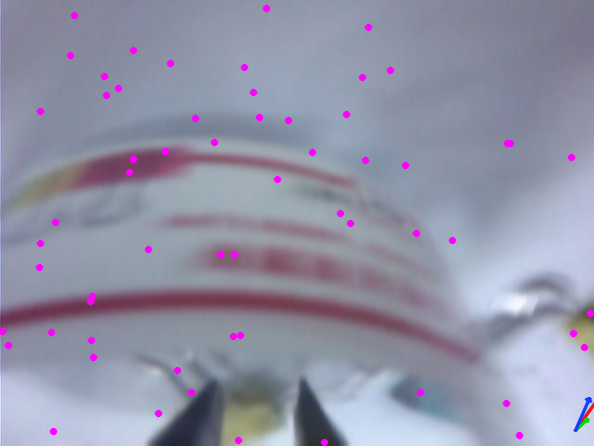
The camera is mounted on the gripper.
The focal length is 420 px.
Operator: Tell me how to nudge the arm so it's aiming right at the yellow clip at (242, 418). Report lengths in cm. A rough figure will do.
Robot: left: 1cm, then down: 3cm
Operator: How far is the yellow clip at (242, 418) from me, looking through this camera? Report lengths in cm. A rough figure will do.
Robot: 12cm
